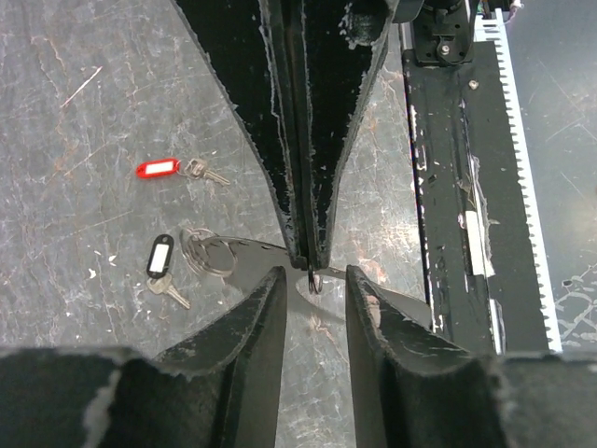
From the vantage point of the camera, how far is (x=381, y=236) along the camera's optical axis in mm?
430

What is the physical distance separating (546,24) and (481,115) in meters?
0.160

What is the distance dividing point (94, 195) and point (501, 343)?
46.0cm

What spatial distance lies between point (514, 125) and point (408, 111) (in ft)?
0.404

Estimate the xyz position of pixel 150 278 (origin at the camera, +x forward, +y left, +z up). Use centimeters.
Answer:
(43.1, 15.5, -5.7)

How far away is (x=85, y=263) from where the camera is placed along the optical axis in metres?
0.440

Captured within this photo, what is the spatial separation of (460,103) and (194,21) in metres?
0.452

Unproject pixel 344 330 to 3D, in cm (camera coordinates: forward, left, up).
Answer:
(40.6, -4.7, -10.8)

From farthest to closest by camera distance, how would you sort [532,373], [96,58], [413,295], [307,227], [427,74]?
[96,58], [427,74], [413,295], [307,227], [532,373]

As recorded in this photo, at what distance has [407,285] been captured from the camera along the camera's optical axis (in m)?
0.414

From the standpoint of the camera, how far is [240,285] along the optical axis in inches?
16.70

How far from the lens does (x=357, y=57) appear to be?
78 mm

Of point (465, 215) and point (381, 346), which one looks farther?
point (465, 215)

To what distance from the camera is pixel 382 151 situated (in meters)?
0.455

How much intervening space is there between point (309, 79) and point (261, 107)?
0.013 metres

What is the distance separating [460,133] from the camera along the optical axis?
454 mm

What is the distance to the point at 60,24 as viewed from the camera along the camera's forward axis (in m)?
0.525

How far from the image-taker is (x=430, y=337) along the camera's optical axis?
8.4 cm

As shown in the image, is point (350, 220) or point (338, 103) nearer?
point (338, 103)

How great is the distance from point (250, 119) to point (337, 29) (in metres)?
0.027

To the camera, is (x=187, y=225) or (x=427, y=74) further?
(x=427, y=74)

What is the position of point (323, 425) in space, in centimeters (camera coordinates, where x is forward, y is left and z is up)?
(38.5, -2.4, -19.3)

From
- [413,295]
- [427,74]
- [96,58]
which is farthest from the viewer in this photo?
[96,58]
